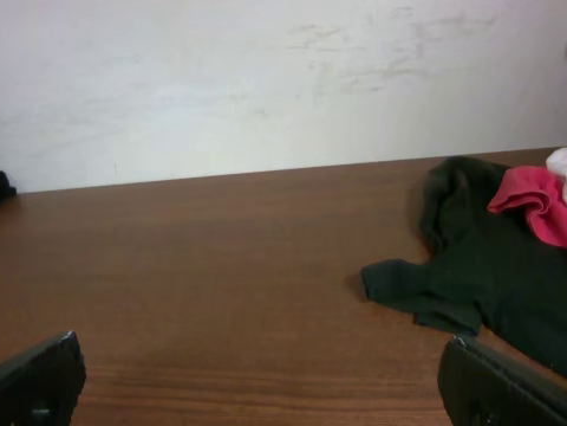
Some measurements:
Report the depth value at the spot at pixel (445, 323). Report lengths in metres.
0.315

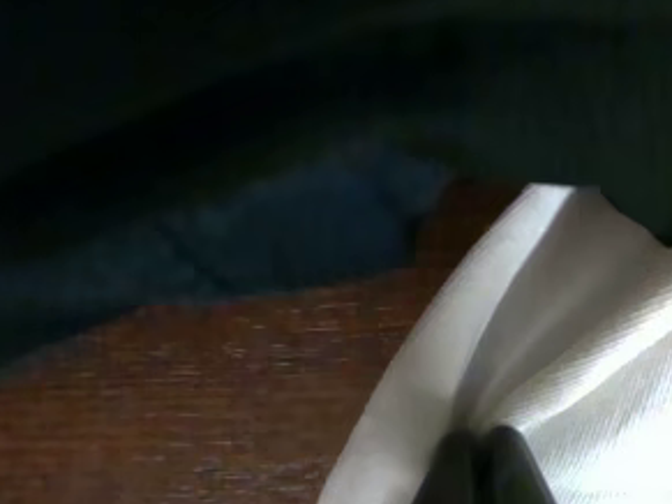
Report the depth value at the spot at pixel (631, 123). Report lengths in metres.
0.091

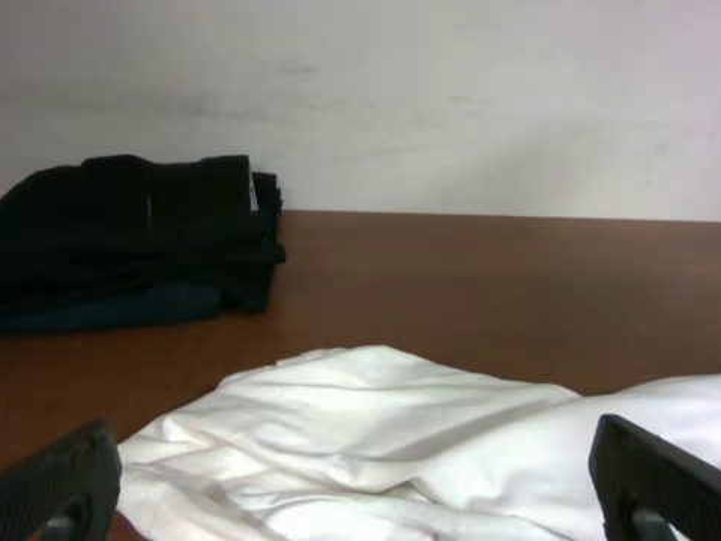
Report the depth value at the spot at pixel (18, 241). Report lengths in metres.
0.393

